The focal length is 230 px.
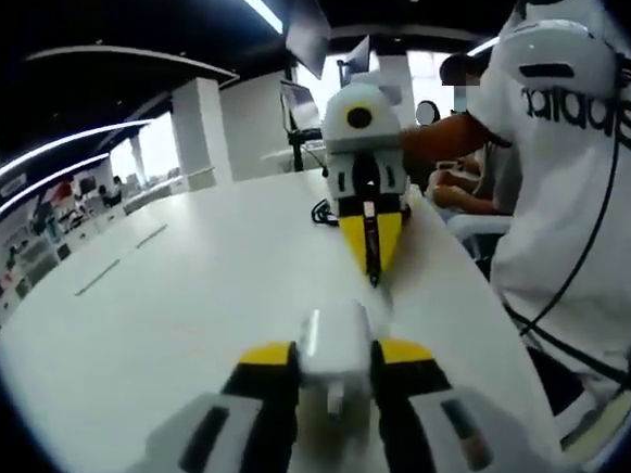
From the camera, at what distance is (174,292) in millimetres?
189

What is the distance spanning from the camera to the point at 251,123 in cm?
498.9

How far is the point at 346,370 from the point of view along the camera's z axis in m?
0.088

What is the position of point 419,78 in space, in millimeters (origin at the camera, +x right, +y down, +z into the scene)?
(2319, -3652, 3890)

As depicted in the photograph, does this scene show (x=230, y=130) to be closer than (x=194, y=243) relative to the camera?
No

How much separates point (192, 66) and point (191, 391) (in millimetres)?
5040

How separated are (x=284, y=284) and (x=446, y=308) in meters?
0.125

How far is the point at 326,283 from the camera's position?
0.172m

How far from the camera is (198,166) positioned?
426.6 centimetres

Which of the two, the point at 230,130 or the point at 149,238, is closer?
the point at 149,238

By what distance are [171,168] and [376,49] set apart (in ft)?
18.436

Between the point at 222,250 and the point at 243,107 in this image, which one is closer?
the point at 222,250

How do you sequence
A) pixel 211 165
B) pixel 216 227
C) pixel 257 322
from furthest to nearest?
pixel 211 165, pixel 216 227, pixel 257 322

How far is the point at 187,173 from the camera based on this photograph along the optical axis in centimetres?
437.9

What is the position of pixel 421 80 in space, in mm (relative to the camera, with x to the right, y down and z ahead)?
(2374, -3607, 3904)

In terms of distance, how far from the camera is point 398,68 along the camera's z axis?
3909mm

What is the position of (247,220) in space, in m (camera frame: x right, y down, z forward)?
(-0.108, -0.025, 0.349)

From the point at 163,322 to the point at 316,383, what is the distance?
5.55 inches

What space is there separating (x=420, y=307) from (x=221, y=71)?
544.5 centimetres

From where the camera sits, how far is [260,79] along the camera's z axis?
4.516m

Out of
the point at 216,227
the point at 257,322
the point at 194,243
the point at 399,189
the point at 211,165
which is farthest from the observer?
the point at 211,165

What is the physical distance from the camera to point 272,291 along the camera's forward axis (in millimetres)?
174

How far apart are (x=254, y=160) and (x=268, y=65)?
2.465 metres
